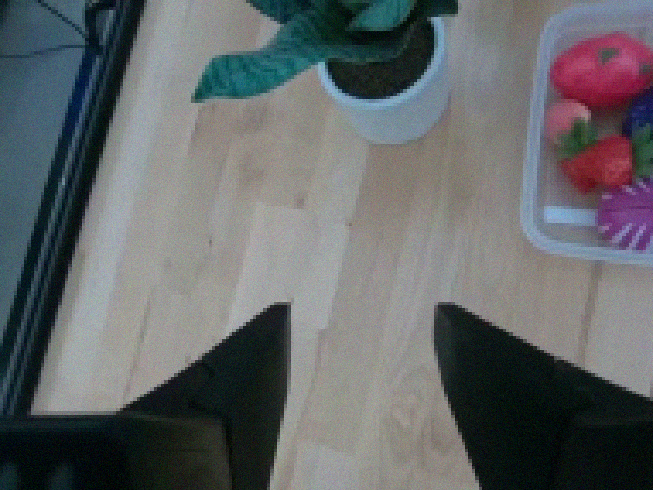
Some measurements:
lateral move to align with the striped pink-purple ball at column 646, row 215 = right: 193 millimeters
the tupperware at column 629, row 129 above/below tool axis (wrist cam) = up: 30 millimeters
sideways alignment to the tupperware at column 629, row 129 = right: 194 millimeters
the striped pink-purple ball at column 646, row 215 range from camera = 277 millimeters
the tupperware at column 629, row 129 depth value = 294 millimeters
